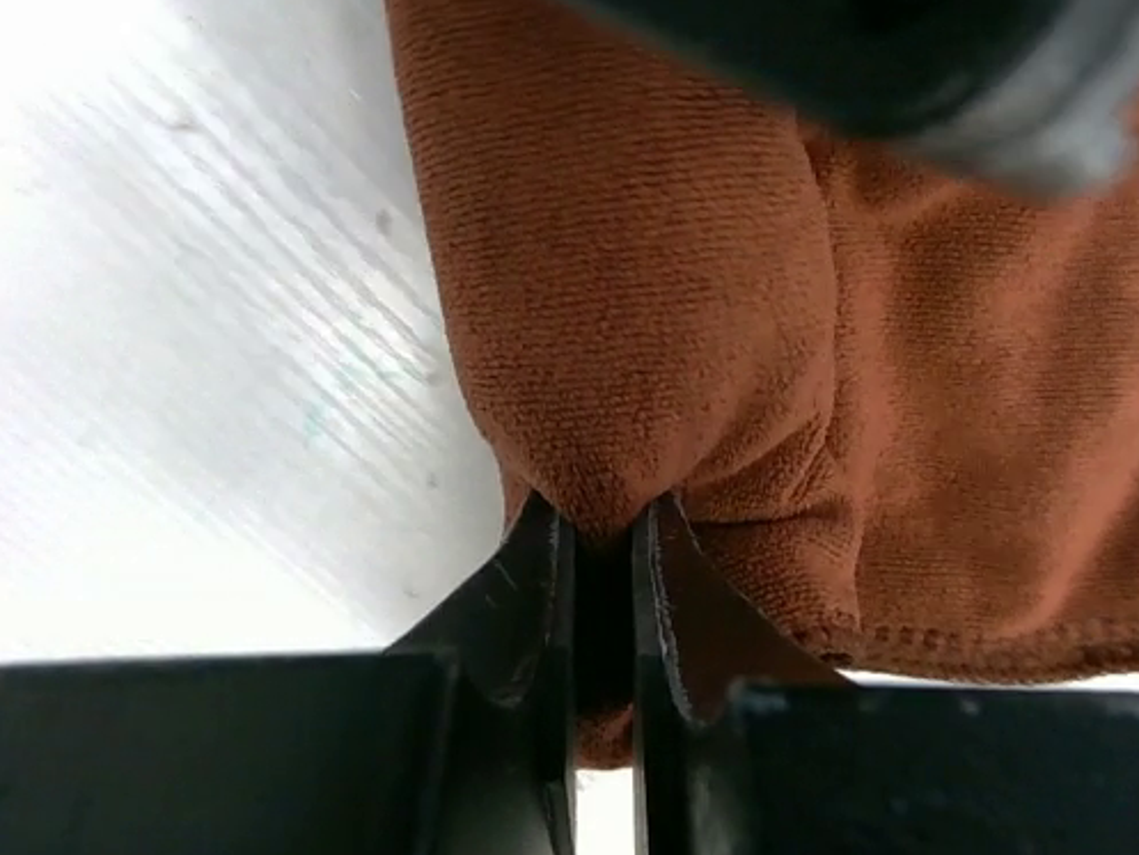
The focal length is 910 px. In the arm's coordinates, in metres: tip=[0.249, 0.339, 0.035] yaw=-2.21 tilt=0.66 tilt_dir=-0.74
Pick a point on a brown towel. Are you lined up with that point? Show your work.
Brown towel: at (949, 416)
Going straight down, the gripper lands at: (596, 459)
Error right in the image ≈ 0.062 m
Error up in the image ≈ 0.012 m
Image right, in the arm's axes = (cos(yaw), sin(yaw)) = (cos(-2.21), sin(-2.21)) = (-0.597, -0.803)
Image up, in the arm's axes = (-sin(yaw), cos(yaw)) = (0.803, -0.597)
Move = error right * image right + error up * image up = 0.062 * (-0.597, -0.803) + 0.012 * (0.803, -0.597) = (-0.027, -0.057) m
Target = tip + move = (0.249, 0.339) + (-0.027, -0.057) = (0.222, 0.282) m
Distance to move = sqrt((-0.027)^2 + (-0.057)^2) = 0.063 m
Lined up (within 0.02 m)? 0.063 >= 0.02, so no
